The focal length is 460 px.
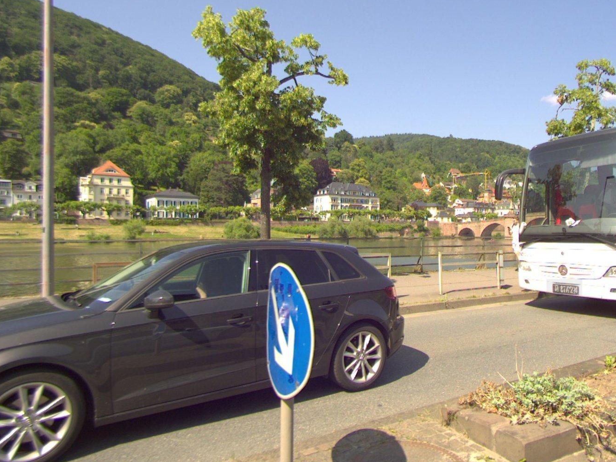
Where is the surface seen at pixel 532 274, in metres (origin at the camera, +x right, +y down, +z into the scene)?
(4.45, 0.83, 8.73)

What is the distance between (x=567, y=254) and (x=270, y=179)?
6851 millimetres

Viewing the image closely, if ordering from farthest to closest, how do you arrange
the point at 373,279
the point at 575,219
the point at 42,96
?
the point at 575,219 > the point at 42,96 > the point at 373,279

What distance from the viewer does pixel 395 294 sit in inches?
189

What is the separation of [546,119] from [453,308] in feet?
35.7

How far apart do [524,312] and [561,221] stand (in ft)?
8.21

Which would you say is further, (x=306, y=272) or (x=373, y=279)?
(x=373, y=279)

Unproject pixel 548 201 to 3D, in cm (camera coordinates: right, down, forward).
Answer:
(535, -63, 972)

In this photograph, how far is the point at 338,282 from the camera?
448cm

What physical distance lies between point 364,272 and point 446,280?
8.26 metres

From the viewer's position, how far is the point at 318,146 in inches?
418

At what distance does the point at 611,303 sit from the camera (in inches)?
352

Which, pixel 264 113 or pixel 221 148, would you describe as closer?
pixel 264 113

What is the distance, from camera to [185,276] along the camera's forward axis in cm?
374

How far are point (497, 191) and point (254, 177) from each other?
5310 millimetres

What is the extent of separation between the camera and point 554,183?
9.70 meters

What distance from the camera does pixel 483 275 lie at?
42.8ft

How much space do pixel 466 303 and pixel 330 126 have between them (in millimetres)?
4942

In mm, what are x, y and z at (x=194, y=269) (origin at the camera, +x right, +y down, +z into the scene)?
(-935, 302, 3882)

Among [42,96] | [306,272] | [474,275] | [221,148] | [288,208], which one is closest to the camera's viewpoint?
[306,272]

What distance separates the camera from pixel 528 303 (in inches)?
370

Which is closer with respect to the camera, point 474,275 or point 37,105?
point 37,105

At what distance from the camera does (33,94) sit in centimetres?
628
